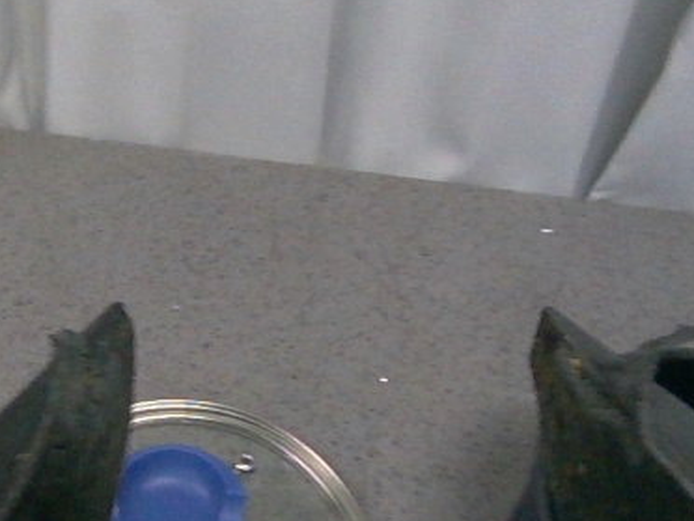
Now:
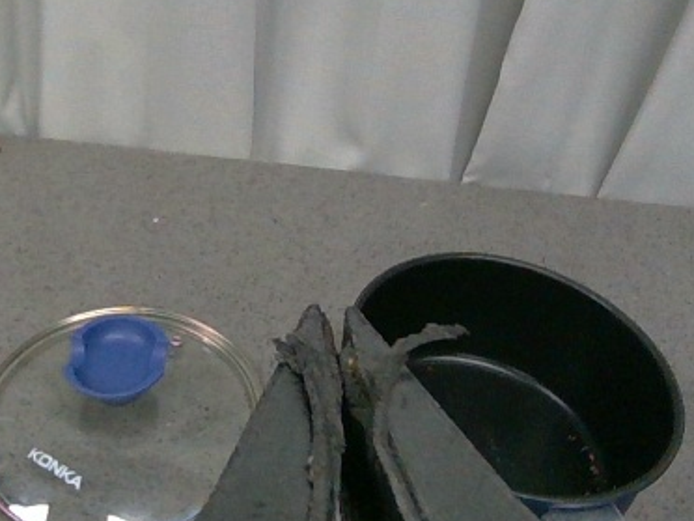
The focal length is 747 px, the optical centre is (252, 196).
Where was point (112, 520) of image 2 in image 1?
out of view
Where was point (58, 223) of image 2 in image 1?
[72, 259]
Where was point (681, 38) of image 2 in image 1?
out of view
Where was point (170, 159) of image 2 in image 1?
[214, 165]
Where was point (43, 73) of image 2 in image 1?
[51, 53]
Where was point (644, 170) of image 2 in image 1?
out of view
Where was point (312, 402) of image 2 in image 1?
on the gripper
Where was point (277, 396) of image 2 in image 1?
on the gripper
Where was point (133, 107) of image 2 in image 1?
[167, 97]
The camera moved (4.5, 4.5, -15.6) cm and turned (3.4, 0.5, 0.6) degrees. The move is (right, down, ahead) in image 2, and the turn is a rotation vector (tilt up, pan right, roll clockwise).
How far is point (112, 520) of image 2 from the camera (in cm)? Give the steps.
Same point in image 1: out of view, so can't triangulate
Estimated depth ≈ 39.1 cm
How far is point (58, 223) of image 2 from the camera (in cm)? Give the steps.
Same point in image 1: (72, 259)
Lens distortion: small
Corrected for the turn = (72, 259) rotated by (-3.4, -0.5, -0.6) degrees = (65, 306)
Disparity in y = 306 − 223 = 83 px
Pixels from centre = 306 − 196 = 110 px
Depth = (focal length × move down − pixels from centre × move ahead) ÷ disparity = (747 × 4.5 − 110 × (-15.6)) ÷ 83 = (3361.5 − (-1716)) ÷ 83 = 5077.5 ÷ 83 = 61.2 cm
